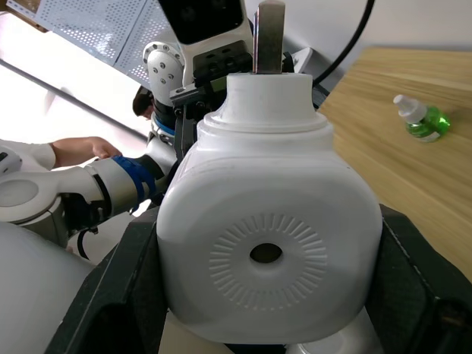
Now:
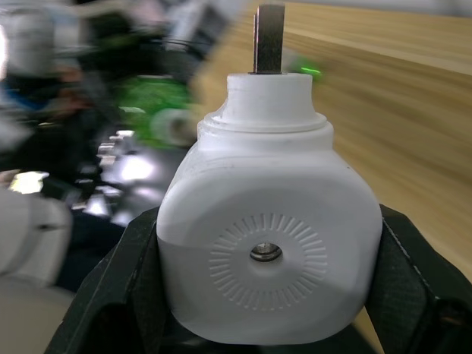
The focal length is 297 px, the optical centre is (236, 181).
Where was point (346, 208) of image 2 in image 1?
moved
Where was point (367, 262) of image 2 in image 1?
on the gripper
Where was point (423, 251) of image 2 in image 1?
on the gripper
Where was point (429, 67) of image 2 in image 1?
out of view
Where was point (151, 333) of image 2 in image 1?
on the gripper
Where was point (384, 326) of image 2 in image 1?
on the gripper
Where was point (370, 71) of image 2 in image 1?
out of view
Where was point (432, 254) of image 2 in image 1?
on the gripper
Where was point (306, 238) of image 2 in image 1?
moved
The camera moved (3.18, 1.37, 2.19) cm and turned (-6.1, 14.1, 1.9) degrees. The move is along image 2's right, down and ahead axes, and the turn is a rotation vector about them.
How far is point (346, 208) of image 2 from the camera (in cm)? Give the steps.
In image 1: it moved, so can't triangulate
Depth: about 6.9 cm
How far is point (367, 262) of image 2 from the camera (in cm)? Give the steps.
In image 1: it moves with the camera, so can't triangulate
Depth: about 7.5 cm
